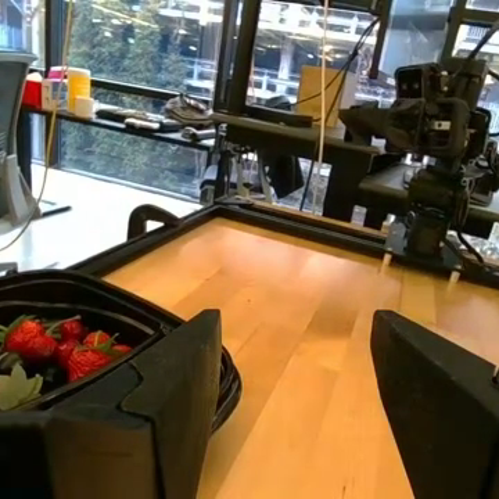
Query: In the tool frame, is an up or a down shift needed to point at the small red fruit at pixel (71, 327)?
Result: Move down.
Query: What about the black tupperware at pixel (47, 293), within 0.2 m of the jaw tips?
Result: No
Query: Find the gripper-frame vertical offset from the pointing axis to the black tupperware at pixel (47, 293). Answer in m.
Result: It's 0.109 m down in the gripper's frame.
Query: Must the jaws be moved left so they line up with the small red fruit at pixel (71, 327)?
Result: Yes
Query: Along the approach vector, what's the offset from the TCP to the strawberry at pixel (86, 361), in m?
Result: Approximately 0.188 m.
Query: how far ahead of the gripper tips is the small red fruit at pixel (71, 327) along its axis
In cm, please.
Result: Looks like 22.9 cm.
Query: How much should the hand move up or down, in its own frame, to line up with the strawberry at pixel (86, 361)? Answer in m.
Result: The gripper should go 0.132 m down.
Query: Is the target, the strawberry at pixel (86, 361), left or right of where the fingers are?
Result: Left, I think.
